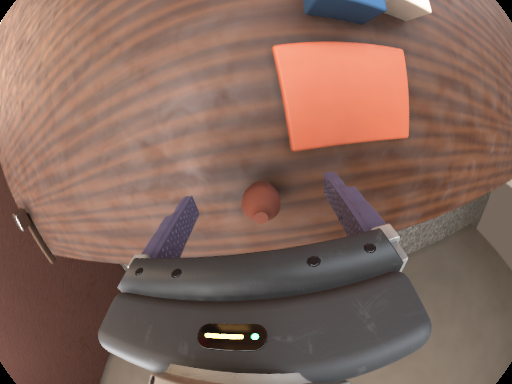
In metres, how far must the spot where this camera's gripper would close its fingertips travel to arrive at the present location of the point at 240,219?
0.068

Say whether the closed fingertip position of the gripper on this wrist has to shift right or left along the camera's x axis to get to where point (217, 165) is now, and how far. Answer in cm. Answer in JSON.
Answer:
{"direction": "left", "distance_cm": 4.0}

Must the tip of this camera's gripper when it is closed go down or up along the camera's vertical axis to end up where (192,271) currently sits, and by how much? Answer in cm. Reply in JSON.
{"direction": "down", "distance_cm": 2.7}

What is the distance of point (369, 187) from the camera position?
0.616ft

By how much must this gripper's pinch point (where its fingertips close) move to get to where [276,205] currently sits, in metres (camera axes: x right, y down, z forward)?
(0.017, 0.010, 0.010)

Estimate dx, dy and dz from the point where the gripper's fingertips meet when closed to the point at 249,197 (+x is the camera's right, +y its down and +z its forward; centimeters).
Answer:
(-0.7, 0.3, 0.8)

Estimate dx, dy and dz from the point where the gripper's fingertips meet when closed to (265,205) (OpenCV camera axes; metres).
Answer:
(0.007, 0.009, 0.002)

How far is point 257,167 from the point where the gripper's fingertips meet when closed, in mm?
38

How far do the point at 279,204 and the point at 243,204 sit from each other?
32mm

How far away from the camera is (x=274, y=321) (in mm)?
40

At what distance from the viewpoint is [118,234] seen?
0.236 m

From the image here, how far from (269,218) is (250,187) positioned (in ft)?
0.108

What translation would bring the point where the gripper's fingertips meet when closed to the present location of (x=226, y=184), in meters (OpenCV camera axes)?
(-0.032, -0.010, 0.038)

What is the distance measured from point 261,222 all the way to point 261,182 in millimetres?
43

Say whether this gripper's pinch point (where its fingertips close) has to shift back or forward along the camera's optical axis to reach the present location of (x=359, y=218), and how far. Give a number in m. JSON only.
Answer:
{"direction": "back", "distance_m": 0.067}

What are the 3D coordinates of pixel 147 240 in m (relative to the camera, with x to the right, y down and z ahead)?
(-0.162, 0.072, 0.237)

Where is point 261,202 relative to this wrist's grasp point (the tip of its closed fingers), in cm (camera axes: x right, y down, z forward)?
(0.3, 0.7, 0.3)

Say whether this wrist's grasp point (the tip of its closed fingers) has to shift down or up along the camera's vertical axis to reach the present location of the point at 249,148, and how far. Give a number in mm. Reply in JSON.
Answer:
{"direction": "up", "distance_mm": 43}

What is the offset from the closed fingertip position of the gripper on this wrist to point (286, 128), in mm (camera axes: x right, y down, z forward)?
(27, -60, 9)

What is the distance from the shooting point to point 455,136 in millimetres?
144
